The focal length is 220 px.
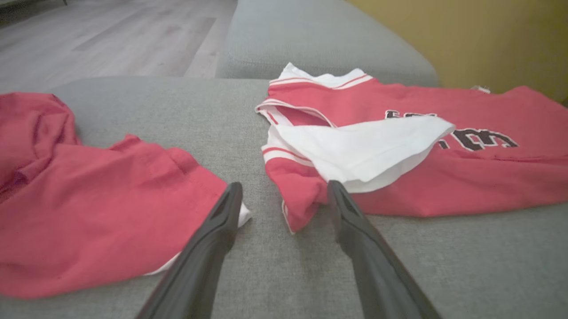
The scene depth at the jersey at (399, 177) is 151 mm.
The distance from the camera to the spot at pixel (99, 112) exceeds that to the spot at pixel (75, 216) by 103 mm.
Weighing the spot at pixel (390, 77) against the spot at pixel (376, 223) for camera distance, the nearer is the spot at pixel (376, 223).
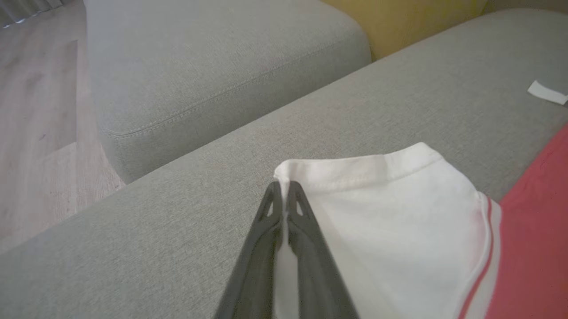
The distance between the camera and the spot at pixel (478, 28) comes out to 337 mm.
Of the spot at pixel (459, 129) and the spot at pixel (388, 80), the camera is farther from the spot at pixel (388, 80).
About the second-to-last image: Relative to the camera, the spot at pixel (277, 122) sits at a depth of 224 mm.
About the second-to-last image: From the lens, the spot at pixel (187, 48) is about 1330 mm away.
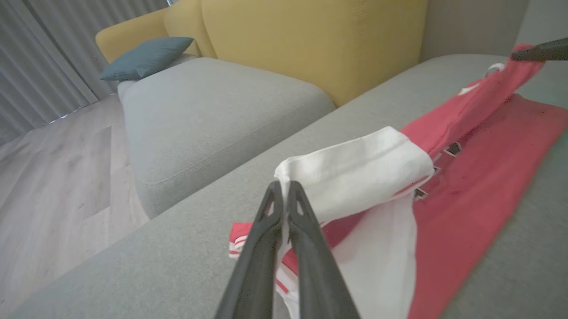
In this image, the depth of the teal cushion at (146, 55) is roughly 1283 mm.
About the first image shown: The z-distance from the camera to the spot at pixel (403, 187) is 163 mm.
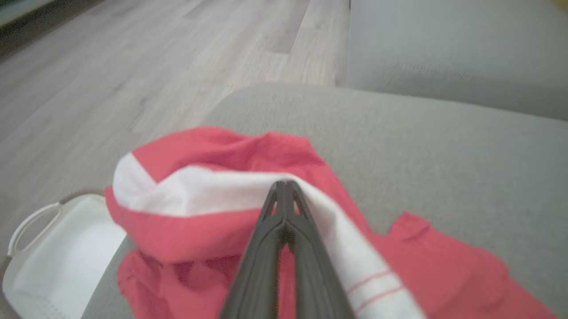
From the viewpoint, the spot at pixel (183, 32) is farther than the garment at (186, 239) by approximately 1040 mm.
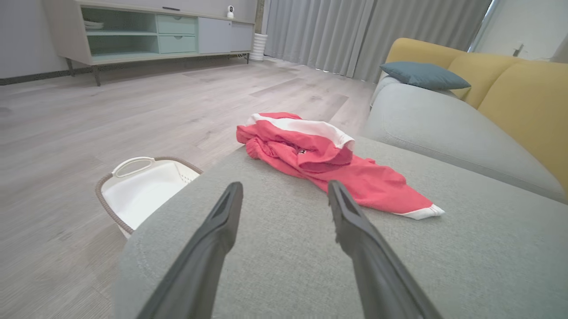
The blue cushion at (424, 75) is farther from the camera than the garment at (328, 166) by 1170 mm.
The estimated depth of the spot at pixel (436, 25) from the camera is 2830 mm.
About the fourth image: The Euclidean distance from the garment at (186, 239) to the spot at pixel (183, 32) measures 1404 mm.
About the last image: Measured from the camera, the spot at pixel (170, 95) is 1512 mm away.
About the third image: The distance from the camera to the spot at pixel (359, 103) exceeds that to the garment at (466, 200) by 231 mm.
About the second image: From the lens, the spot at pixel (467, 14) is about 469 mm away.
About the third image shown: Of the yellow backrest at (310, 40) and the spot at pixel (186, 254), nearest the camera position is the spot at pixel (186, 254).
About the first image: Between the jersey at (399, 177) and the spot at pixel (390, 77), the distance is 443 mm.
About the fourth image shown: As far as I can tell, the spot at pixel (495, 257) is 138 mm from the camera.
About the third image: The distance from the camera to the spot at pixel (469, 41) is 576 mm.
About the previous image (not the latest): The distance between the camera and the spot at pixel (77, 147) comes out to 708 mm.
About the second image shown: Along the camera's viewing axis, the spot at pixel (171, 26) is 435 mm out.
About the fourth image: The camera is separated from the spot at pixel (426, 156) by 207 mm.
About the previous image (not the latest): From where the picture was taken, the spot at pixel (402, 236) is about 149 mm away.
